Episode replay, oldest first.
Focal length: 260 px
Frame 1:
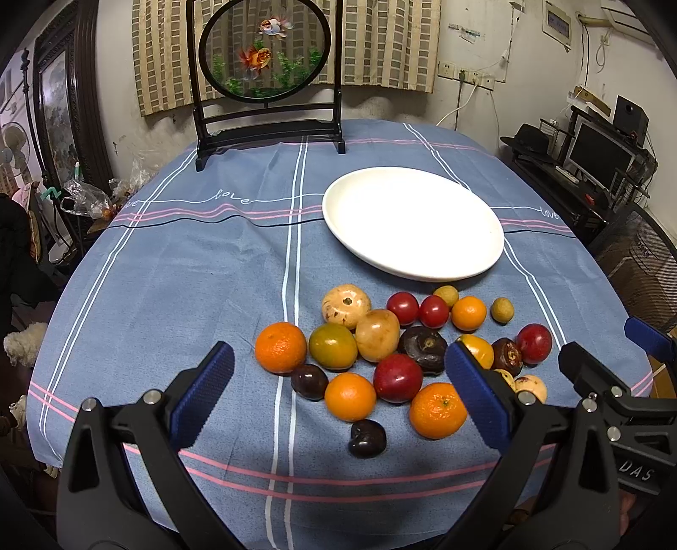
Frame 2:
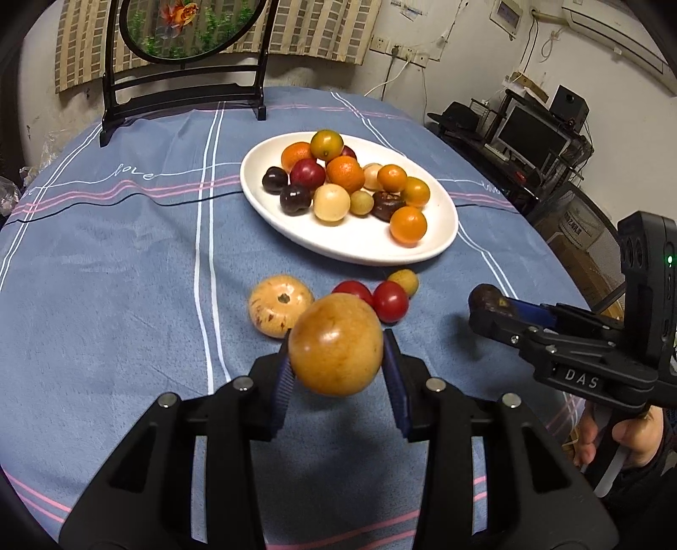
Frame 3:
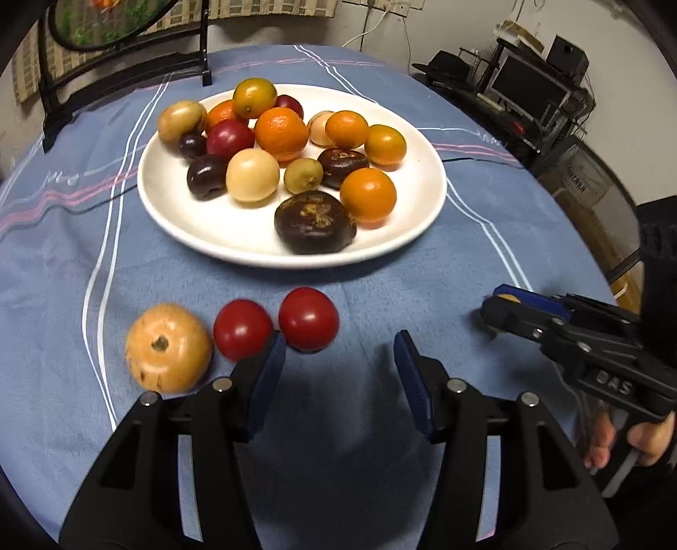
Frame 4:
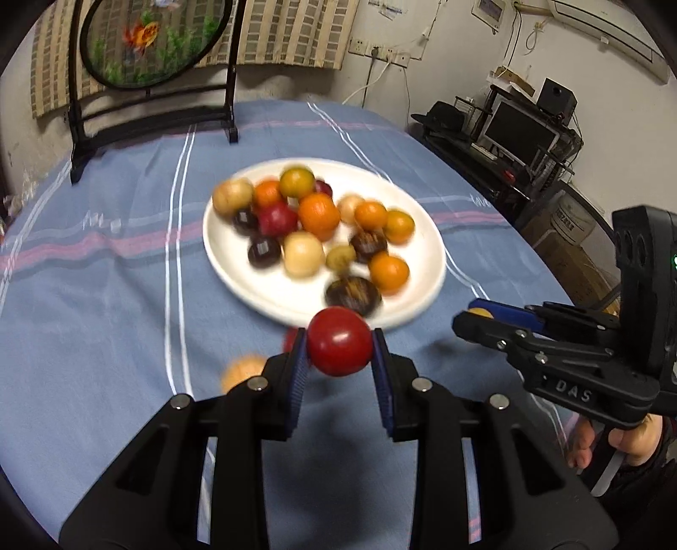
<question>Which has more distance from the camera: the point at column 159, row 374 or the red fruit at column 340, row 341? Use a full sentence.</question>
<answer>From the camera's viewpoint, the farther of the red fruit at column 340, row 341 and the point at column 159, row 374 is the point at column 159, row 374.</answer>
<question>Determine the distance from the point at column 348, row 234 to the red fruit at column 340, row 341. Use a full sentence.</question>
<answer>The Euclidean distance from the point at column 348, row 234 to the red fruit at column 340, row 341 measures 20.2cm.</answer>
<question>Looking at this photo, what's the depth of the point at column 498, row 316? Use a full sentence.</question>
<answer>Seen from the camera, the point at column 498, row 316 lies at a depth of 16.0cm.</answer>
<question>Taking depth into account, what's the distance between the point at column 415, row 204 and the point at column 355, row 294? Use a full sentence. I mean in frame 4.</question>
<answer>A string stretched from the point at column 415, row 204 to the point at column 355, row 294 would measure 17.6cm.</answer>
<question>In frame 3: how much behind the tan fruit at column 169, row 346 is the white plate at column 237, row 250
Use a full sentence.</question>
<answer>The depth gap between the tan fruit at column 169, row 346 and the farther white plate at column 237, row 250 is 2.5cm.</answer>
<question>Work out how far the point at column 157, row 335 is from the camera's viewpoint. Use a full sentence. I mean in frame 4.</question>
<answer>The z-distance from the camera to the point at column 157, row 335 is 16.3cm.</answer>
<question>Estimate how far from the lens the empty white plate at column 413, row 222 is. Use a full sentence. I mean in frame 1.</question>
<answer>The distance from the camera to the empty white plate at column 413, row 222 is 35.7cm.</answer>
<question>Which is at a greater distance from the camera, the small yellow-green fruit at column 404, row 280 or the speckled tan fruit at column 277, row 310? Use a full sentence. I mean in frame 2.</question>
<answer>Comparing how far the small yellow-green fruit at column 404, row 280 and the speckled tan fruit at column 277, row 310 are from the camera, the farther is the small yellow-green fruit.</answer>
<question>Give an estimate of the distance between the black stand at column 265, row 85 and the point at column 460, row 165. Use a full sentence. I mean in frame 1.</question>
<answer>In the real scene, the black stand at column 265, row 85 and the point at column 460, row 165 are separated by 48.3cm, point to point.</answer>
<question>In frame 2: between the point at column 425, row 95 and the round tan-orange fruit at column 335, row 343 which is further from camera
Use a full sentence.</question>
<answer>Between the point at column 425, row 95 and the round tan-orange fruit at column 335, row 343, the object deeper in the scene is the point at column 425, row 95.</answer>
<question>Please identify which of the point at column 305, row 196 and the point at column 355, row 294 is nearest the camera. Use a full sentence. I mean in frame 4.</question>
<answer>Between the point at column 305, row 196 and the point at column 355, row 294, the one more in the foreground is the point at column 355, row 294.</answer>
